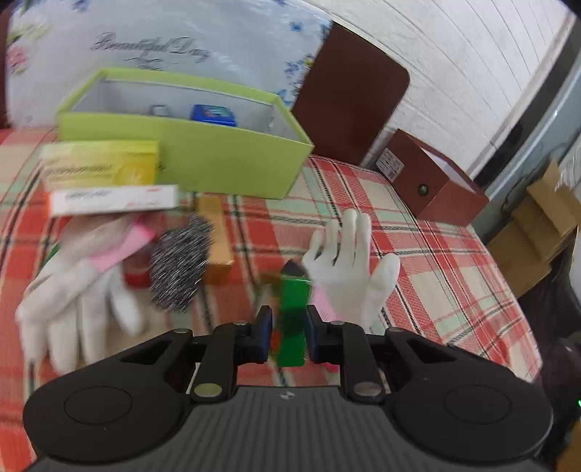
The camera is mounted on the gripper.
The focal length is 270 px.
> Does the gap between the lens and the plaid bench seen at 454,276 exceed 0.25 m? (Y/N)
Y.
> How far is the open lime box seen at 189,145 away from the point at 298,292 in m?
Around 0.19 m.
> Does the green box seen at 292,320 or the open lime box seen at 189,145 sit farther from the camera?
The open lime box lies farther out.
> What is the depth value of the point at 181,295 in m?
Its depth is about 0.19 m.
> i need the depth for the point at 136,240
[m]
It's 0.19 m away.
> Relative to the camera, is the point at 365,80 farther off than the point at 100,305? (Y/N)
Y.
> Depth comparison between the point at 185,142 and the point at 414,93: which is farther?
Farther: the point at 414,93
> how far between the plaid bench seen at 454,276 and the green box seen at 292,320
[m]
The distance is about 0.45 m.
